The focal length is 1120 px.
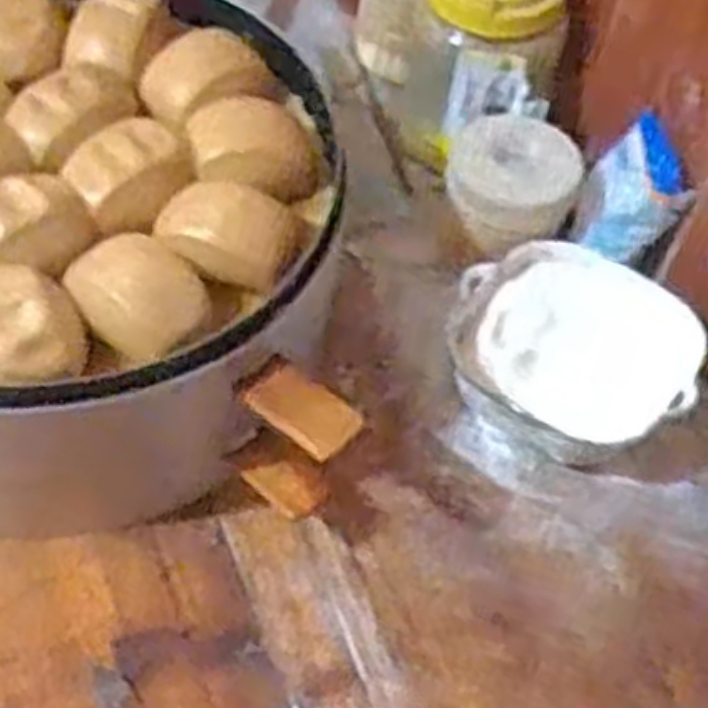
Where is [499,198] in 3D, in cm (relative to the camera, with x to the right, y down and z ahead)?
(11.6, -12.4, 94.2)

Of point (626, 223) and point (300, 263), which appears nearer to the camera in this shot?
point (300, 263)

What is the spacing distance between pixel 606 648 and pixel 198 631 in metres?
0.308

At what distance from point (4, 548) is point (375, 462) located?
0.999ft

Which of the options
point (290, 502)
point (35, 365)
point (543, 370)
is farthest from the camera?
point (543, 370)

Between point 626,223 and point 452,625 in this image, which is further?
point 626,223

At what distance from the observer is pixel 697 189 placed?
38.53 inches

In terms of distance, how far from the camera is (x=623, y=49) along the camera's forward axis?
1.031 m

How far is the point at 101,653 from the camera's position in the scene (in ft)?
2.595

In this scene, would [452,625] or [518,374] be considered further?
[518,374]

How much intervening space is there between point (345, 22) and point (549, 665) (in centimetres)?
70.0

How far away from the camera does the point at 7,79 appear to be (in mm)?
865

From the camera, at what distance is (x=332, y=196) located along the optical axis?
0.828 metres

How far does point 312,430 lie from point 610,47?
1.616 feet

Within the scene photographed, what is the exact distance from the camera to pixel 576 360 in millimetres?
938

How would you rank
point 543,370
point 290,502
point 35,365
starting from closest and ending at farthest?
point 35,365 → point 290,502 → point 543,370

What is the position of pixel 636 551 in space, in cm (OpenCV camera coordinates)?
(22.3, 15.8, 90.2)

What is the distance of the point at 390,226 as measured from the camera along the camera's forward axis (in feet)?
3.596

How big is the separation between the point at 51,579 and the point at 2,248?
0.819ft

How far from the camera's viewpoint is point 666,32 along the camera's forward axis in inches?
38.98

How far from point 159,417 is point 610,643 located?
0.388 meters

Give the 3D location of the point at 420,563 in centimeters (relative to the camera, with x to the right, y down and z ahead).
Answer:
(5.2, 16.4, 87.0)

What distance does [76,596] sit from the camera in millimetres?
811
